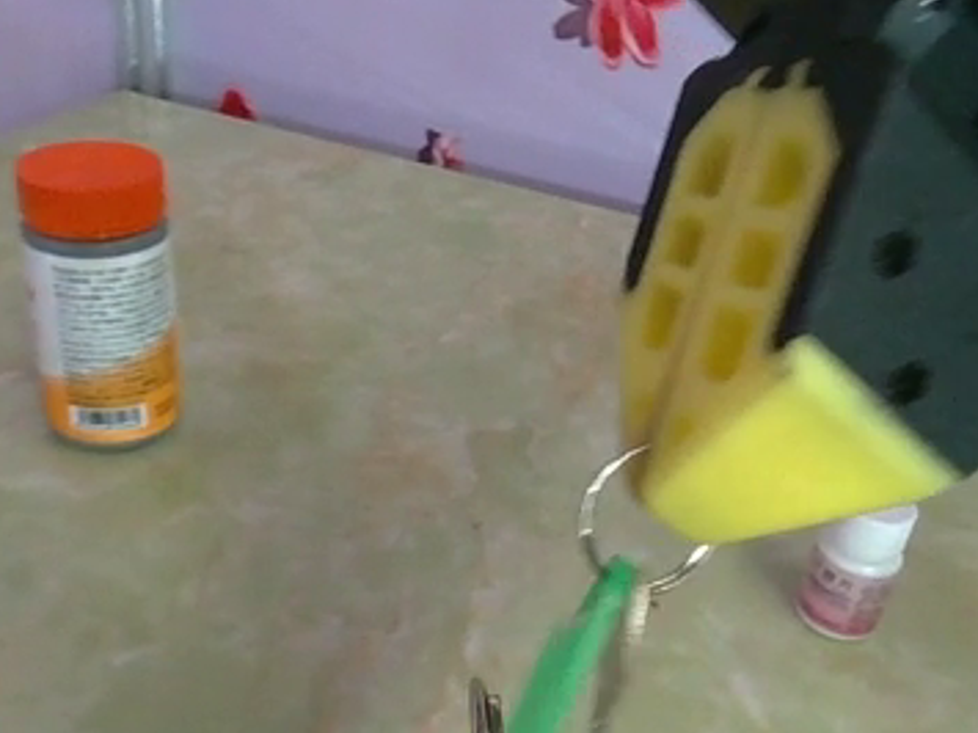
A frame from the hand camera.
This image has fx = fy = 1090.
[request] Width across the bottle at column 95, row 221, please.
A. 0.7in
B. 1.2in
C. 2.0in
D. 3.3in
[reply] C
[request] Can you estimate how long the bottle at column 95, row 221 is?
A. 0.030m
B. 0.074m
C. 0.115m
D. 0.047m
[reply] C
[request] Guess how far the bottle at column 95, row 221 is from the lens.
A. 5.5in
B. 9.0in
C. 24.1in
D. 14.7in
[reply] D
